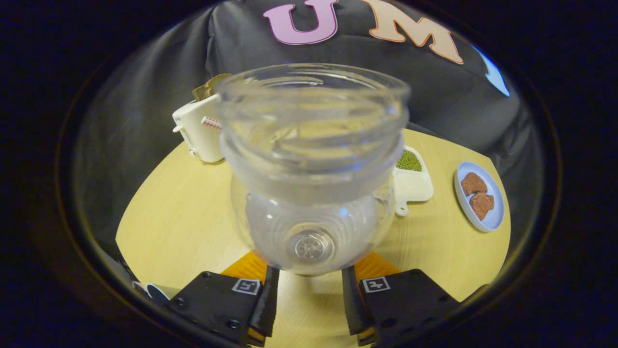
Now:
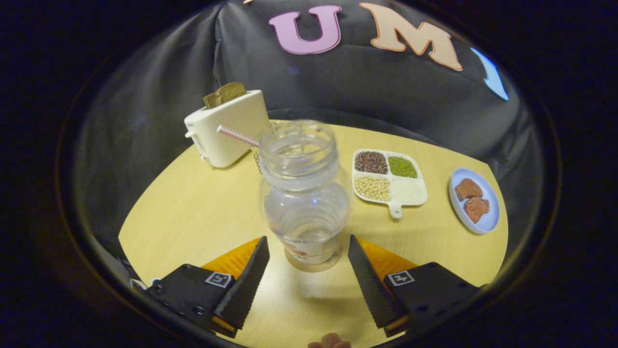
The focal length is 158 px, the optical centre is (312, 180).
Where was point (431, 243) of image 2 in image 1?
[437, 241]
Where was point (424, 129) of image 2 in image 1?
[424, 121]
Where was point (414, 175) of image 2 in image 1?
[418, 168]
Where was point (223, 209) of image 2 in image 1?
[214, 207]
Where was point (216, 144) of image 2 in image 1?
[205, 138]
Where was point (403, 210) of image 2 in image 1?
[408, 207]
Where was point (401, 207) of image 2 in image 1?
[407, 203]
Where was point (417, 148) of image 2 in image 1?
[420, 140]
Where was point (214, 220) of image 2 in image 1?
[204, 219]
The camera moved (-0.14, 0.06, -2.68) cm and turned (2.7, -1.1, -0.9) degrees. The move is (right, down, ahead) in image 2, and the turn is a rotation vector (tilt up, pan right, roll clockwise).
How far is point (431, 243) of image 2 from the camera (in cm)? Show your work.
Same point in image 1: (437, 241)
Lens distortion: too large to triangulate
Estimated depth ≈ 18.8 cm
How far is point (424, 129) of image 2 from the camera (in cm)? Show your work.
Same point in image 1: (424, 121)
Lens distortion: too large to triangulate
Estimated depth ≈ 47.2 cm
